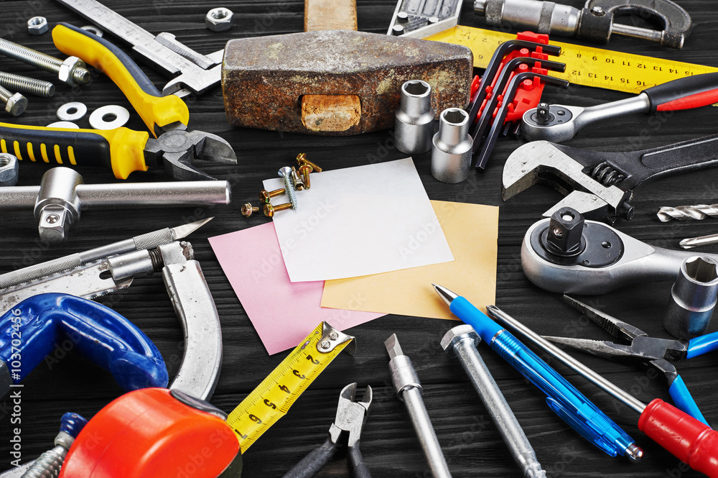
### Is the white paper note at (x=360, y=223) more remote from the camera than the yellow measuring tape at (x=287, y=382)? Return a boolean.
True

### Distance of point (x=482, y=239) from camera < 0.3 m? Return a boolean.
False

### distance from camera to the rusty hammer head at (x=336, y=73)?
About 0.496 m

### how far away is the pink sticky note at (x=276, y=290) from the camera in this shot
About 0.449 m

